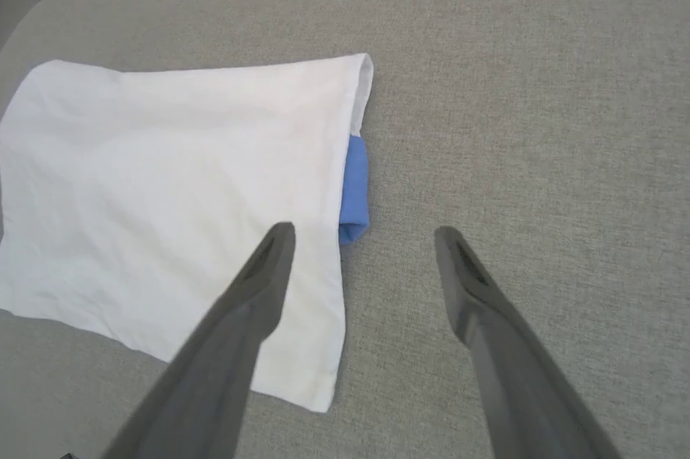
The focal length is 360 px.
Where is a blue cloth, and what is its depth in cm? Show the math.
Pixel: (352, 213)
Endpoints: (352, 241), (359, 136)
Size in pixels = √((359 - 352)² + (241 - 136)²) = 105 px
Real size ≈ 6.4 cm
Distance from the camera = focal length × real size / size in pixels = 360 × 6.4 / 105 = 21.9 cm
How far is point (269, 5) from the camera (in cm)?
31.8
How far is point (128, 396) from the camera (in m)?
0.24
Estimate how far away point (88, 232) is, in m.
0.28
